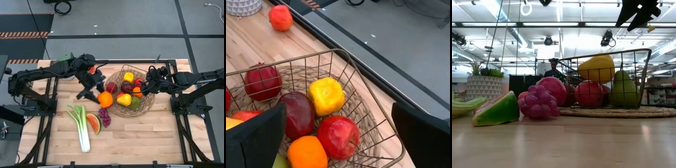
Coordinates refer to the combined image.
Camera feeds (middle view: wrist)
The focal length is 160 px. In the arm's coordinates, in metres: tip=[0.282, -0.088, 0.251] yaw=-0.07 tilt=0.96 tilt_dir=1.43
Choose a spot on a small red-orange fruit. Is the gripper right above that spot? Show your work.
Small red-orange fruit: at (280, 17)
Going straight down, the gripper lands at: (321, 154)
Error right in the picture ≈ -0.129 m
Error up in the picture ≈ 0.370 m
Picture right, in the arm's axes = (cos(yaw), sin(yaw)) = (cos(-0.07), sin(-0.07)) = (0.998, -0.070)
Picture up, in the arm's axes = (-sin(yaw), cos(yaw)) = (0.070, 0.998)
Move = error right × picture right + error up × picture up = -0.129 × (0.998, -0.070) + 0.370 × (0.070, 0.998) = (-0.103, 0.378) m
Target = tip + move = (0.282, -0.088) + (-0.103, 0.378) = (0.179, 0.290) m
Distance to move = √((-0.103)² + 0.378²) = 0.392 m
Lined up (within 0.02 m)? 0.392 ≥ 0.02, so no
